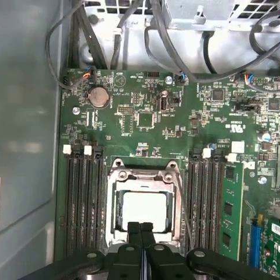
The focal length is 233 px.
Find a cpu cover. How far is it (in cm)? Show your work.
Pixel: (143, 178)
Edges: (106, 201), (182, 203)
Span in pixels = sqrt((182 - 106)^2 + (203 - 201)^2) = 76 px
True span ≈ 7.7 cm
Depth = focal length * true span / span in pixels = 233 * 7.7 / 76 = 23.6 cm
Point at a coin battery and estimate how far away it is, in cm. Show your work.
Pixel: (98, 95)
Edges: (91, 89), (107, 105)
Span in pixels = sqrt((107 - 91)^2 + (105 - 89)^2) = 23 px
True span ≈ 2.3 cm
Depth = focal length * true span / span in pixels = 233 * 2.3 / 23 = 23.3 cm
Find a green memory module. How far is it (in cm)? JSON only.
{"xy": [232, 203], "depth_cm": 21.4}
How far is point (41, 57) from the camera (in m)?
0.192
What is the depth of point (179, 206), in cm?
23.6
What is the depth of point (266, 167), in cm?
23.7
